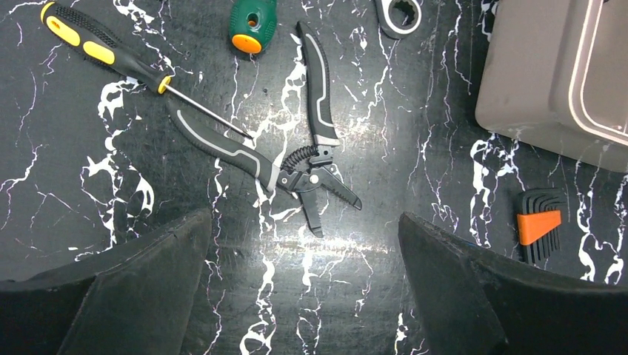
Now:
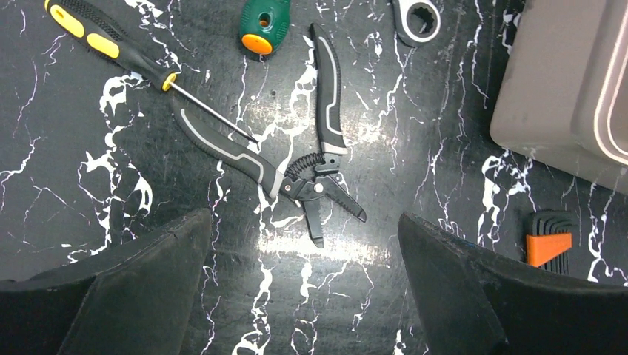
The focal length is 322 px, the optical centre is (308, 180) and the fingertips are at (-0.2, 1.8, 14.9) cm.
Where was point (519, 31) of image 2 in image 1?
[497, 19]
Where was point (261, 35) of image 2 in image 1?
[250, 34]
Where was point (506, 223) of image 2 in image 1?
[497, 204]
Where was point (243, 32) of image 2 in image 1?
[232, 33]
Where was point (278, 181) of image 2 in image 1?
[275, 175]
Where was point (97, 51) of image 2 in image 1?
[93, 58]
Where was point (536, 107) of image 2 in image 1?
[516, 89]
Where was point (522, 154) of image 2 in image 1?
[508, 136]
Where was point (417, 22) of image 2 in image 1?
[399, 15]
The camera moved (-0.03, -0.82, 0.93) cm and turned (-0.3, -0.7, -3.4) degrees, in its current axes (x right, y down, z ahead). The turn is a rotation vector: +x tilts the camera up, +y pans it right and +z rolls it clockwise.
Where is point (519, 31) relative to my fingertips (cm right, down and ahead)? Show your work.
Same point in image 1: (497, 19)
Lens distortion: small
With the camera's turn undone = (497, 19) rotated by (0.3, 0.7, 3.4) degrees = (512, 27)
Shift in x = 512 - 519 = -7 px, too small to triangulate
Estimated depth ≈ 27.5 cm
Right of the camera ≈ 18.4 cm
Down from the camera ≈ -13.0 cm
Offset = (right, down, depth) - fingertips = (18.4, -13.0, 27.5) - (-0.2, 1.8, 14.9) = (18.6, -14.8, 12.6) cm
Is that point where the fingertips would close? no
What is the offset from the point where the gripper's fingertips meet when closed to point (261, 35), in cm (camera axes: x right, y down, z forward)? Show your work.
Same point in image 1: (250, 34)
Lens distortion: small
With the camera's turn undone = (250, 34) rotated by (0.3, 0.7, 3.4) degrees = (263, 29)
Shift in y = 29 - 35 = -6 px, too small to triangulate
Estimated depth ≈ 21.7 cm
Right of the camera = (x - centre x) * depth / focal length = (261 - 308) * 21.7 / 322 = -3.2 cm
Down from the camera = (y - centre y) * depth / focal length = (35 - 180) * 21.7 / 322 = -9.8 cm
Offset = (right, down, depth) - fingertips = (-3.2, -9.8, 21.7) - (-0.2, 1.8, 14.9) = (-3.0, -11.6, 6.8) cm
Is that point where the fingertips would close? no
